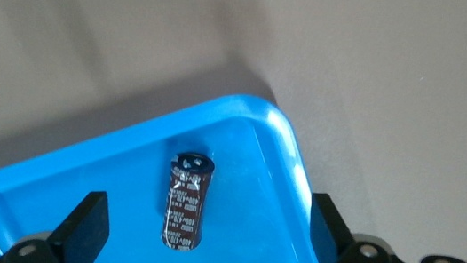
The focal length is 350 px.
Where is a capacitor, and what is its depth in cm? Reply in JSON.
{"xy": [186, 202], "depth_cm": 22.4}
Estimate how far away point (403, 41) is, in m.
0.233
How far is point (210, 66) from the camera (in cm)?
23.3
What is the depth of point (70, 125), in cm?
23.9
